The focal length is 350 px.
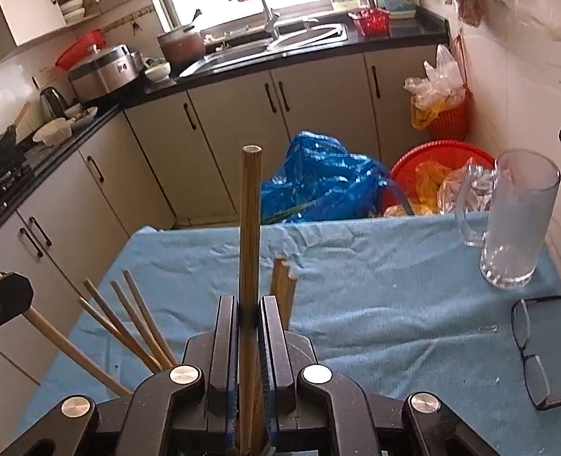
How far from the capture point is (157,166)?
164.9 cm

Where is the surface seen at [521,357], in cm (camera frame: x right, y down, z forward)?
(26.7, 14.2, 29.6)

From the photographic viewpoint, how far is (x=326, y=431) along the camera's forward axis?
0.069 meters

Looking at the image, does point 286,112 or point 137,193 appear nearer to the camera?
point 286,112

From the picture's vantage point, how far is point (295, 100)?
1.320m

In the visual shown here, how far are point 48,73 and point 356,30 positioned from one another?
64.89 inches

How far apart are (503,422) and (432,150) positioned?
69.5cm

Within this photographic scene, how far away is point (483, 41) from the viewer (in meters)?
0.733

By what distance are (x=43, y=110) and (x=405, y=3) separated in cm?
191.2

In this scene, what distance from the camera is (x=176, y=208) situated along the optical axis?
1.829 meters

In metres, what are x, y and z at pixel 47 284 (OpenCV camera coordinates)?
(-0.803, 0.205, 1.011)

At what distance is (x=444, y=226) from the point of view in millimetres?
474

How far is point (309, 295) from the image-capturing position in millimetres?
445

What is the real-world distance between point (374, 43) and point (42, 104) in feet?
5.435

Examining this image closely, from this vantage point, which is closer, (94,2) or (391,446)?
(391,446)

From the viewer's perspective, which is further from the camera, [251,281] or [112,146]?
[112,146]

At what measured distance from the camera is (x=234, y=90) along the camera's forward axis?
132.7 cm
